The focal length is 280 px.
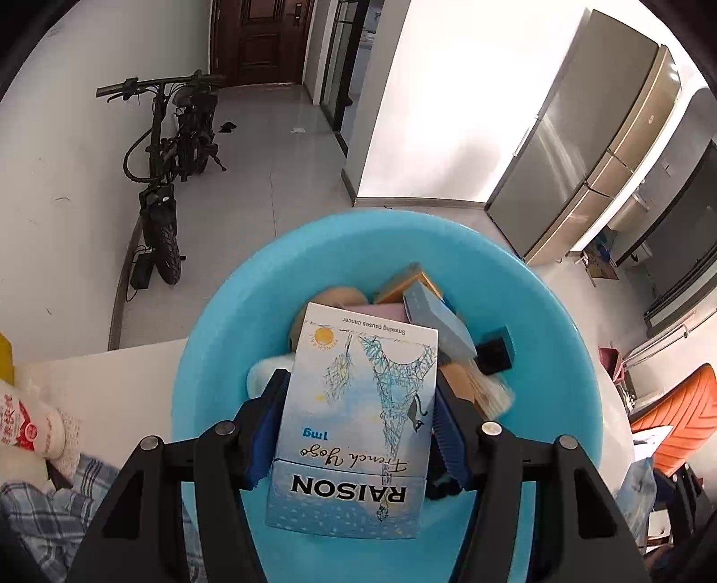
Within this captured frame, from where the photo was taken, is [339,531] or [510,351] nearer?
[339,531]

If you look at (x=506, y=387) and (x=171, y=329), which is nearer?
(x=506, y=387)

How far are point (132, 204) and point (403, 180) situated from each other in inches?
61.06

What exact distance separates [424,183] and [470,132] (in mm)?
426

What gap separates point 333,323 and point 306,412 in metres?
0.035

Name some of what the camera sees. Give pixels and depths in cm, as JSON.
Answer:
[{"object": "cigarette pack", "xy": [354, 422], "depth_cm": 8.9}, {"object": "blue basin", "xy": [215, 359], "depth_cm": 13.3}]

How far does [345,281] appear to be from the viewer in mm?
220

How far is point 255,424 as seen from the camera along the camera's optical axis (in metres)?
0.074

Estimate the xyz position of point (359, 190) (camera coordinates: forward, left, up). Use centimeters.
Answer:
(146.0, -0.5, 62.7)

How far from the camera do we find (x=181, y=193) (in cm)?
136.1

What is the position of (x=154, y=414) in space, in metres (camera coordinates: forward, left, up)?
(0.195, 0.197, -0.107)

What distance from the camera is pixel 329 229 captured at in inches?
7.52

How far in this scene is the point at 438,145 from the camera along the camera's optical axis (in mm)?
1271

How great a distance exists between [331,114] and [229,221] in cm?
152.5

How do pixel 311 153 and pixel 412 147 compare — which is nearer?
pixel 412 147

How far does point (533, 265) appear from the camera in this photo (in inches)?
62.72

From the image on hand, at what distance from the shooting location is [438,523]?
0.601 ft

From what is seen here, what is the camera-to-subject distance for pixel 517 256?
62.16 inches
